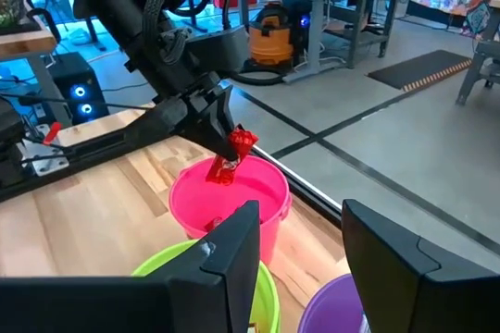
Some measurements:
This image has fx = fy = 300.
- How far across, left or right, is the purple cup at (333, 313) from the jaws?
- 44 mm right
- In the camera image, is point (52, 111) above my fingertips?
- yes
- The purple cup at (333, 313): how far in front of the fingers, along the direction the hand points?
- 134 mm
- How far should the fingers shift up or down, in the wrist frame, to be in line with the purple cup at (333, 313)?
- 189 mm down
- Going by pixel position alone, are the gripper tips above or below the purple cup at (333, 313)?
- above
